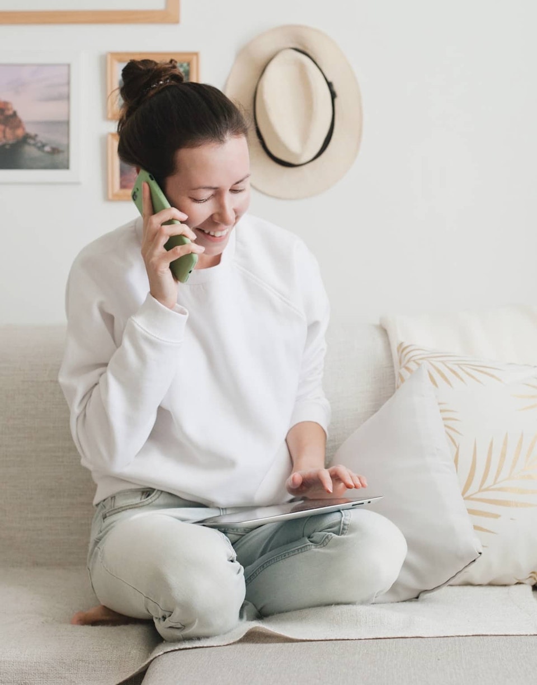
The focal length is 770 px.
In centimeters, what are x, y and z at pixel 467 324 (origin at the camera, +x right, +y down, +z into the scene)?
(45, -4, 176)

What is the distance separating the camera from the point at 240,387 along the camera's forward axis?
1.37 meters

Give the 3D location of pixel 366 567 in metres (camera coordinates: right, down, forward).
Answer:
(0.15, 0.34, 1.18)

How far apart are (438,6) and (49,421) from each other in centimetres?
152

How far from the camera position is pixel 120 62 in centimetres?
212

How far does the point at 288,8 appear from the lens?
212 cm

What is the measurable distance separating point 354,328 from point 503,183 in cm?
73

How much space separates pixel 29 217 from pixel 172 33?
0.64m

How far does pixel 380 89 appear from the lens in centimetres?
214

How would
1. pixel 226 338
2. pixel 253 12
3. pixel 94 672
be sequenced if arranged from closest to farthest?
pixel 94 672
pixel 226 338
pixel 253 12

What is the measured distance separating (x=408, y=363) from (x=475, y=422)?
0.20 meters

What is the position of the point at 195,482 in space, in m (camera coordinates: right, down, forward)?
(-0.12, 0.24, 1.32)

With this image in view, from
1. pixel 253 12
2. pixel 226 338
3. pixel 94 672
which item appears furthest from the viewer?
pixel 253 12

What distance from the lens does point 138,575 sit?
115cm

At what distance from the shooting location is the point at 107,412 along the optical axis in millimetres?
1247

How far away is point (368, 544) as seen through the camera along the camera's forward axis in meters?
1.20

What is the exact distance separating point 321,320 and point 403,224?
0.78m

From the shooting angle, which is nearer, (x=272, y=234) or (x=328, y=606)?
(x=328, y=606)

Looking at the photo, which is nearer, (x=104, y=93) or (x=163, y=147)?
(x=163, y=147)

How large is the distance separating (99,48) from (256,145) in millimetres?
506

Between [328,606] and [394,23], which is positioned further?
[394,23]

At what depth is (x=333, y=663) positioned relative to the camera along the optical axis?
0.98 m

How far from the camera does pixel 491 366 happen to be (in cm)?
157
